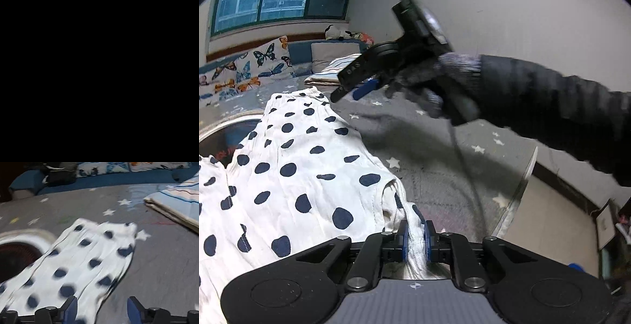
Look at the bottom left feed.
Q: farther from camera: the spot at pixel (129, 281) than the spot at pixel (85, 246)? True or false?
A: False
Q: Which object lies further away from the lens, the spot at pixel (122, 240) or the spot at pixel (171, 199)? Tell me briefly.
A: Looks like the spot at pixel (171, 199).
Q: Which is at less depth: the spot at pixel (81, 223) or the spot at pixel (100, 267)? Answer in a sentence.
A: Pretty sure it's the spot at pixel (100, 267).
